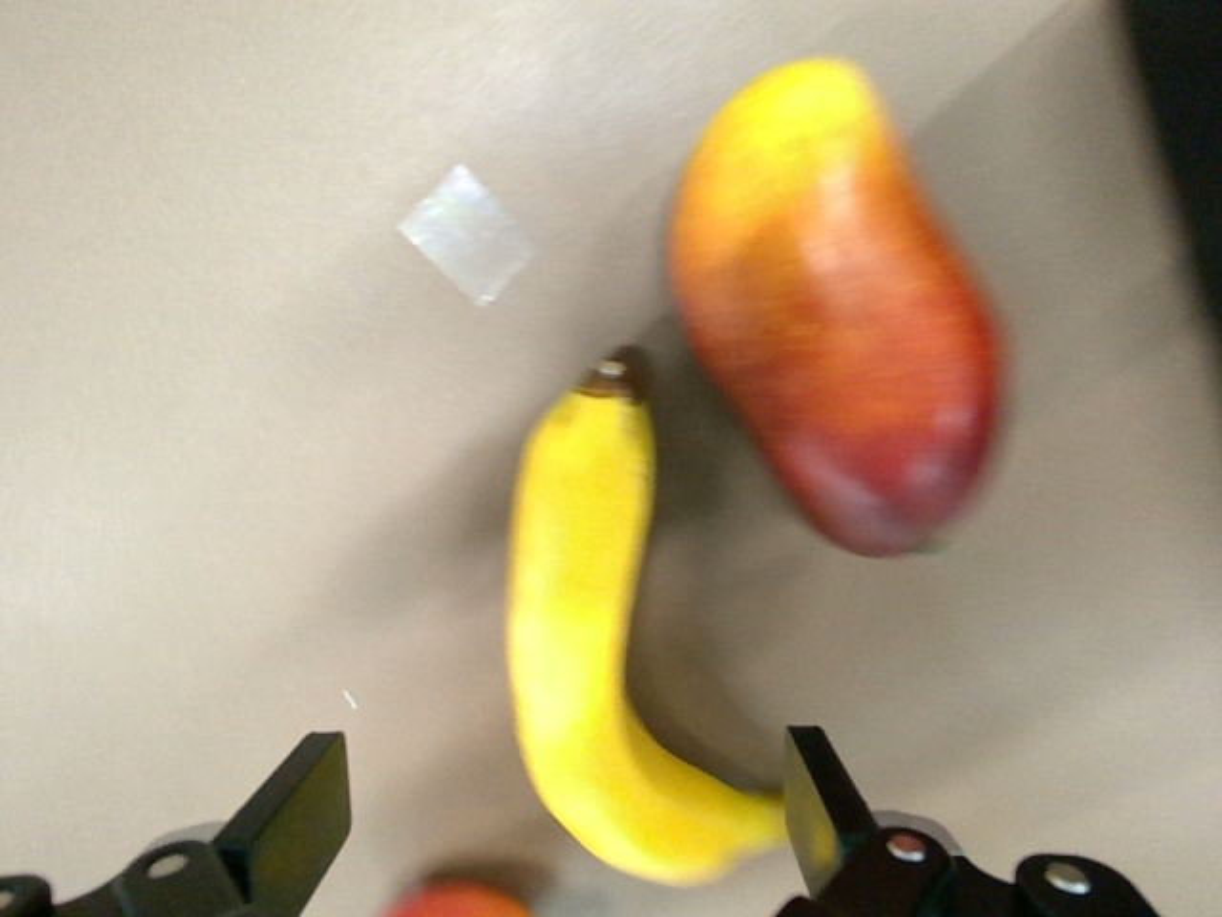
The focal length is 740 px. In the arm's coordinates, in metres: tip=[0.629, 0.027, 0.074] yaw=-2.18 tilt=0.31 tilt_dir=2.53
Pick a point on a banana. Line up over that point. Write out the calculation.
Banana: at (575, 575)
Where the gripper would land: (578, 637)
Offset right in the picture ~ 0.000 m
Offset up in the picture ~ 0.019 m
Picture right, in the arm's axes = (cos(yaw), sin(yaw)) = (cos(-2.18), sin(-2.18)) = (-0.572, -0.820)
Picture up, in the arm's axes = (-sin(yaw), cos(yaw)) = (0.820, -0.572)
Move = offset right * picture right + offset up * picture up = 0.000 * (-0.572, -0.820) + 0.019 * (0.820, -0.572) = (0.016, -0.011) m
New position = tip + move = (0.629, 0.027) + (0.016, -0.011) = (0.645, 0.016) m
Distance to move = sqrt(0.016**2 + (-0.011)**2) = 0.019 m
Lined up already (within 0.02 m)? 0.019 < 0.02, so yes
